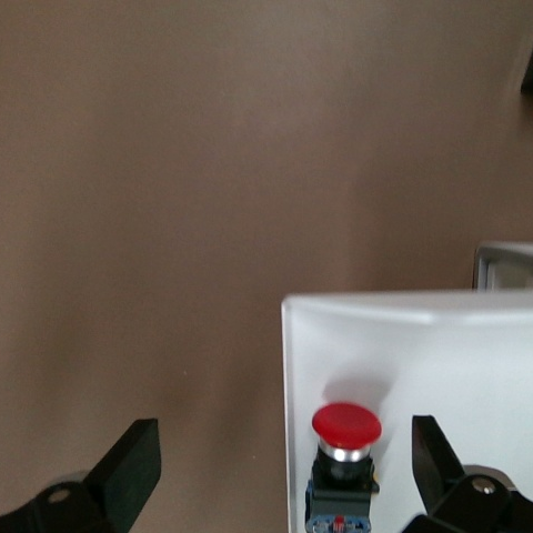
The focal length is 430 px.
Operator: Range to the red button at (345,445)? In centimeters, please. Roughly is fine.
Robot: 23
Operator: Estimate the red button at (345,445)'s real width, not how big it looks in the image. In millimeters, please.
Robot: 39
